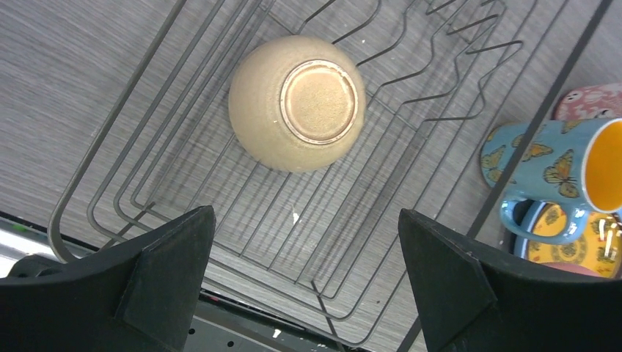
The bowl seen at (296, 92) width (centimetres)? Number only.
10.2
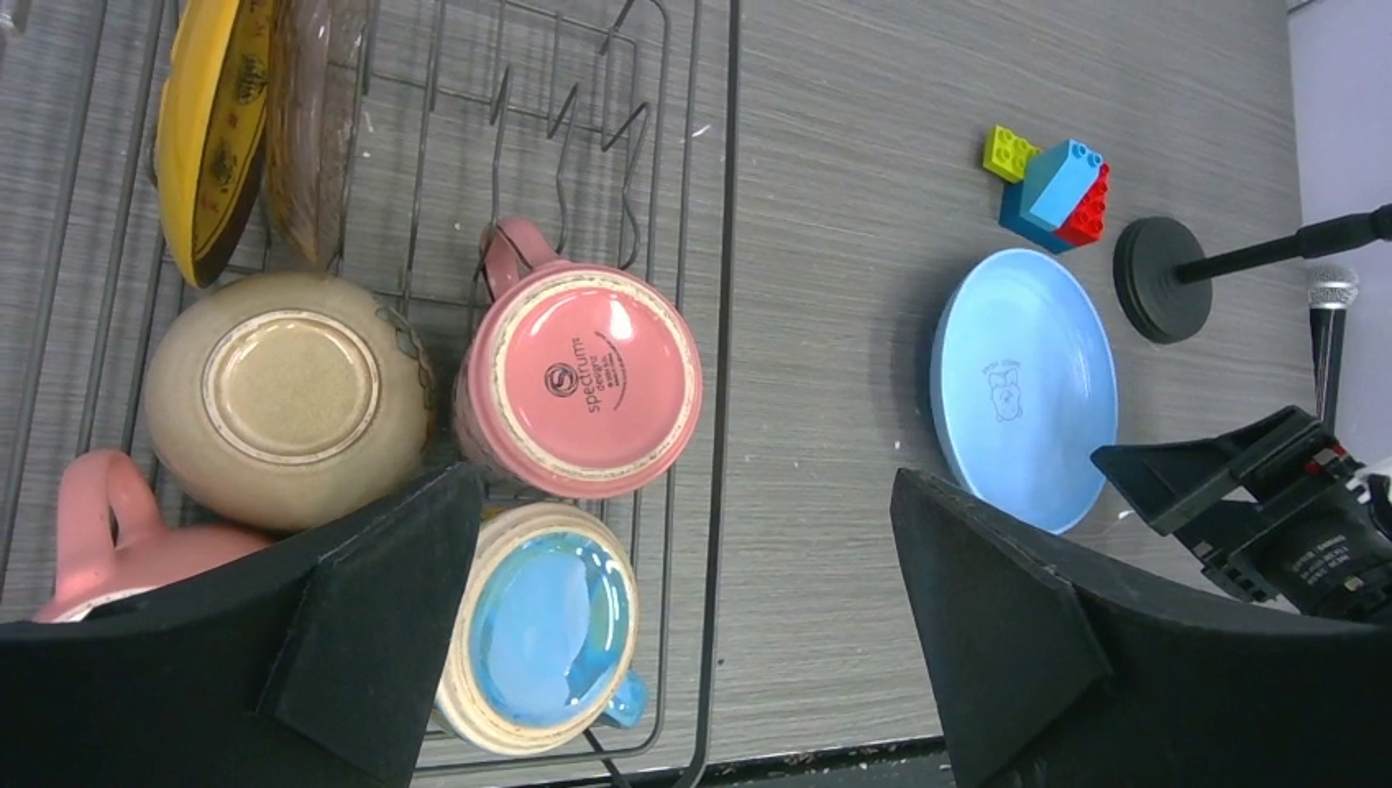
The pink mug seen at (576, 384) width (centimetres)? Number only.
8.2
